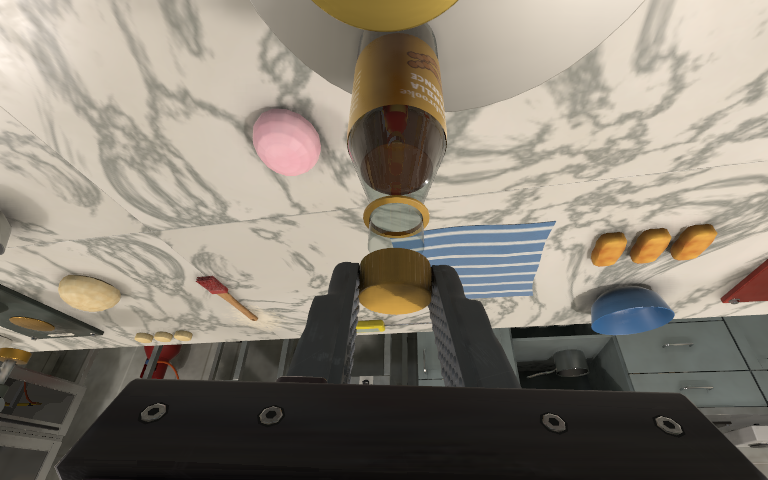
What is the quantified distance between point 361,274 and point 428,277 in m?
0.03

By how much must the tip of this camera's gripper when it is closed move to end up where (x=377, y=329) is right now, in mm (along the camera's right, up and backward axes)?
(-20, -191, -711)

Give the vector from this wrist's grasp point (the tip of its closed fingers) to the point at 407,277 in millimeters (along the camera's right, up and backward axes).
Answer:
(4, 5, 20)

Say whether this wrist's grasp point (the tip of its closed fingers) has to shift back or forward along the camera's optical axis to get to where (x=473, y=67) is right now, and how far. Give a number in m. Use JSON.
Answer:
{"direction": "forward", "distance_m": 0.106}

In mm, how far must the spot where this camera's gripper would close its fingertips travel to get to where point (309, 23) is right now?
191

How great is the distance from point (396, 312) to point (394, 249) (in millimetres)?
31

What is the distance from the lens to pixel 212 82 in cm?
38.2

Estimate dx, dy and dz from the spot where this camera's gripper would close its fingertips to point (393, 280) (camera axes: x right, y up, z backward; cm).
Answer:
(-0.1, 0.4, 2.2)

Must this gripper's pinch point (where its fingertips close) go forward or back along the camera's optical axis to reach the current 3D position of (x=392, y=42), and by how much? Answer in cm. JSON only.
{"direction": "forward", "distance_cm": 4.9}

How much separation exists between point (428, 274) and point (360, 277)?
2.8 cm

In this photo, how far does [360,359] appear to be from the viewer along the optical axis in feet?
9.28

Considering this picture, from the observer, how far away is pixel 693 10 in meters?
0.32

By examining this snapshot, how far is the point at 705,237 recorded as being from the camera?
54.6cm

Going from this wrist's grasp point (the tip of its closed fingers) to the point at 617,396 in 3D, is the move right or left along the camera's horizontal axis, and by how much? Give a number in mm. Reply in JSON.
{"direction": "right", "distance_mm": 41}

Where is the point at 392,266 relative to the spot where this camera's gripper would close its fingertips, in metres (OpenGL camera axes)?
(-0.001, 0.009, 0.018)

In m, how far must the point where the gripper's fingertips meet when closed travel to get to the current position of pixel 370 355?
2.81

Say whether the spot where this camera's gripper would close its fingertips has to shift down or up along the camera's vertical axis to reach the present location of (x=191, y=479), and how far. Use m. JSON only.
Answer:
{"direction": "down", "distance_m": 0.017}

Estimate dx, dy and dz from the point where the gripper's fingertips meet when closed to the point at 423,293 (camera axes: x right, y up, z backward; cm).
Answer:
(1.1, -0.2, 1.5)

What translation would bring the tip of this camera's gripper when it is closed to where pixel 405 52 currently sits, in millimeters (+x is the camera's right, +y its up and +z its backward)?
(7, 123, -43)

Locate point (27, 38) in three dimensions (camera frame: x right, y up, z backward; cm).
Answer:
(-33.5, 18.9, -34.9)
